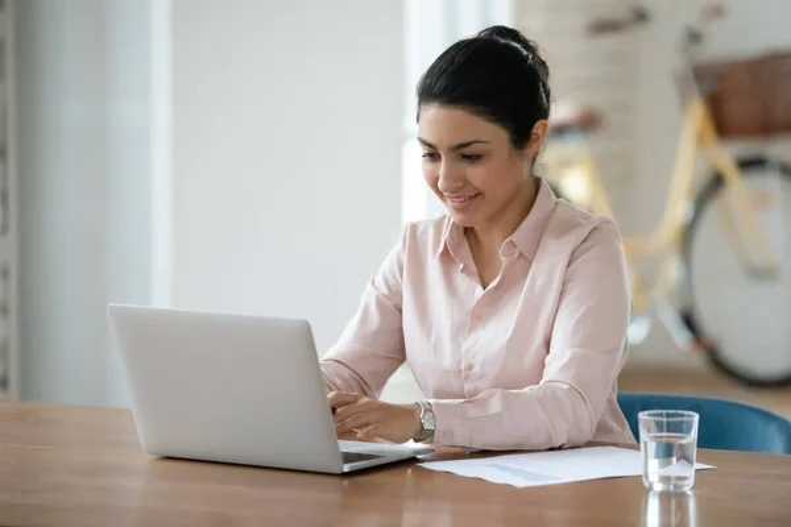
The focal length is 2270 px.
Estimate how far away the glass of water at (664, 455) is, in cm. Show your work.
Opposite edges: (668, 410), (668, 491)
Physical span ~ 10.1 cm
Span in pixels = 491 - 410 = 81 px
Depth = focal length * physical span / span in pixels = 2270 * 10.1 / 81 = 283.0 cm
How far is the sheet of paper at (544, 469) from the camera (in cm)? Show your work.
Opposite edges: (429, 469), (637, 450)
Physical span ~ 27.3 cm
Span in pixels = sqrt((637 - 429)**2 + (469 - 450)**2) = 209 px
Depth = focal length * physical span / span in pixels = 2270 * 27.3 / 209 = 296.5 cm
